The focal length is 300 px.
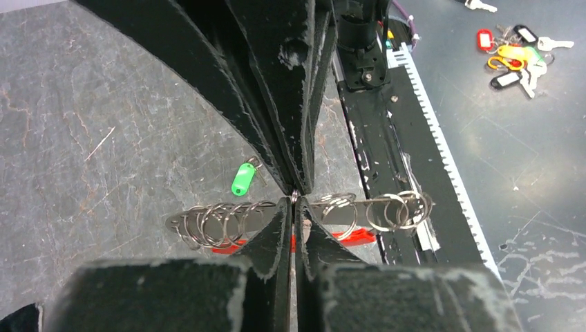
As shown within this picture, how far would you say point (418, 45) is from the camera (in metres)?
0.501

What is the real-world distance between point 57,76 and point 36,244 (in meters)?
0.311

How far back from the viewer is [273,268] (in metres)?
0.069

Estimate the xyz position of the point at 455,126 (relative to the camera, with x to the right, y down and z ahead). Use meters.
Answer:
(0.230, -0.059, 0.435)

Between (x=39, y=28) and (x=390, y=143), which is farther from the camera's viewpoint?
(x=39, y=28)

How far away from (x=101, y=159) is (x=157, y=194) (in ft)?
0.389

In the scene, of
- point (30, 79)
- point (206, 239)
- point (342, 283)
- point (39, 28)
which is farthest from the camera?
point (39, 28)

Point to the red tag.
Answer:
(352,238)

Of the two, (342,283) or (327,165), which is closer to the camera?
(342,283)

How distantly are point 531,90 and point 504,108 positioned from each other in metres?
0.052

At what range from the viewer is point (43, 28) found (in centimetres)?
59.7

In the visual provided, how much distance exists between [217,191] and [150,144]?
0.462 feet

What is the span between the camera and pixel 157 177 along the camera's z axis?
442 millimetres

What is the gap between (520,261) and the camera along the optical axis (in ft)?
1.167

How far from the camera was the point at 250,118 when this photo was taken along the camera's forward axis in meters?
0.103

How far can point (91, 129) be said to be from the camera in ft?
1.596

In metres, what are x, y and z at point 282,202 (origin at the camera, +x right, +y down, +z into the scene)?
(-0.007, 0.016, 0.139)

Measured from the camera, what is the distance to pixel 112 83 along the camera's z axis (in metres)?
0.523
